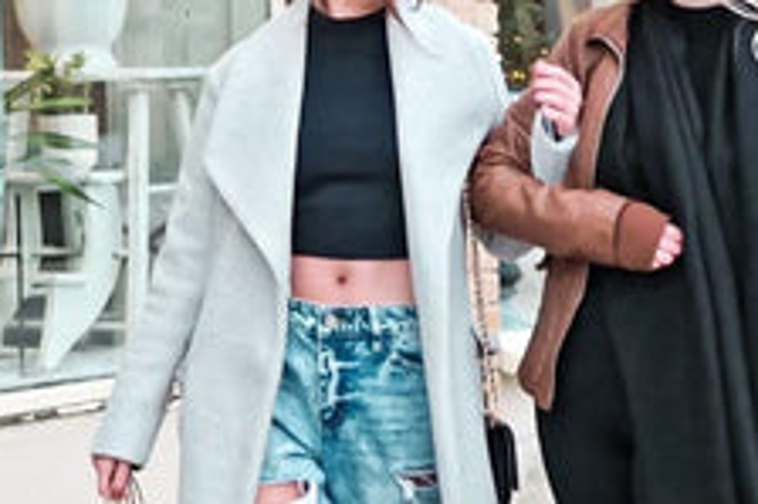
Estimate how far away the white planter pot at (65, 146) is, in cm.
656.2
